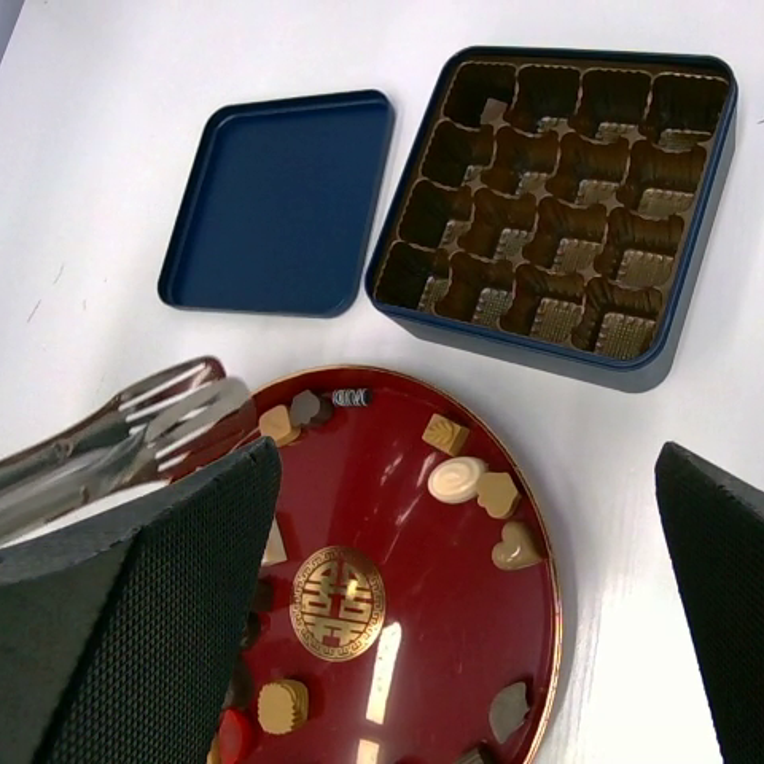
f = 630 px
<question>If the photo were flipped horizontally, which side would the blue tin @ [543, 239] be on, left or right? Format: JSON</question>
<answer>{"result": "left"}</answer>
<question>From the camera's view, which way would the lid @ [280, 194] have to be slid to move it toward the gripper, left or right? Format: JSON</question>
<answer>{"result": "right"}</answer>
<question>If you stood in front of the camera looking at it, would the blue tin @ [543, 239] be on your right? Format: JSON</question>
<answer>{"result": "no"}</answer>
